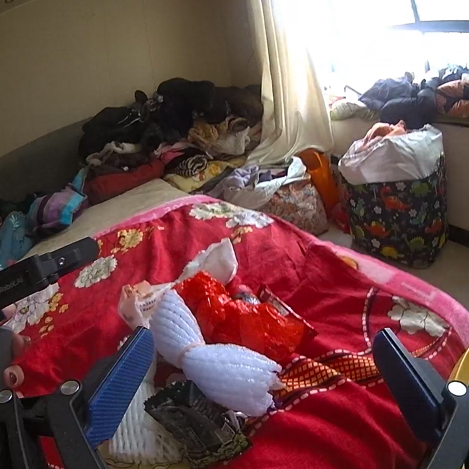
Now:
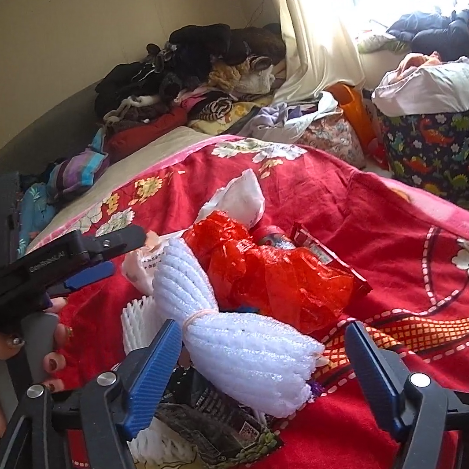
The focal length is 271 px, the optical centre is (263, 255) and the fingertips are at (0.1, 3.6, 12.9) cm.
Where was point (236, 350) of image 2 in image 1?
[223, 365]
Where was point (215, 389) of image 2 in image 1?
[205, 396]
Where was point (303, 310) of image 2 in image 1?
[266, 347]
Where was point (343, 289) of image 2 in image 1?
[296, 333]
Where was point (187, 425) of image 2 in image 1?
[181, 425]
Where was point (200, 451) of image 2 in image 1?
[188, 449]
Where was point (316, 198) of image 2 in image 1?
[279, 264]
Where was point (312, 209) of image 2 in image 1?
[275, 273]
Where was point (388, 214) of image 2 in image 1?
[337, 278]
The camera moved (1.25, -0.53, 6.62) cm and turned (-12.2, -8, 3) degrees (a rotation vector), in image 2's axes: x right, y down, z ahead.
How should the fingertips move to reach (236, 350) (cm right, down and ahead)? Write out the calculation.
In image 1: (223, 365)
Lens distortion: too large to triangulate
Depth by eye ≈ 11.4 cm
Right of the camera ≈ -1.2 cm
Down from the camera ≈ 4.2 cm
Offset = (right, down, depth) − fingertips = (-1.2, 4.2, 11.4) − (0.1, 3.6, 12.9) = (-1.3, 0.6, -1.5) cm
Between the fingers? yes
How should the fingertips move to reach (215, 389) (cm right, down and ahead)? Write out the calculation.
In image 1: (205, 396)
Lens distortion: too large to triangulate
Depth by eye ≈ 11.9 cm
Right of the camera ≈ -2.4 cm
Down from the camera ≈ 6.6 cm
Offset = (right, down, depth) − fingertips = (-2.4, 6.6, 11.9) − (0.1, 3.6, 12.9) = (-2.5, 3.0, -1.0) cm
Between the fingers? no
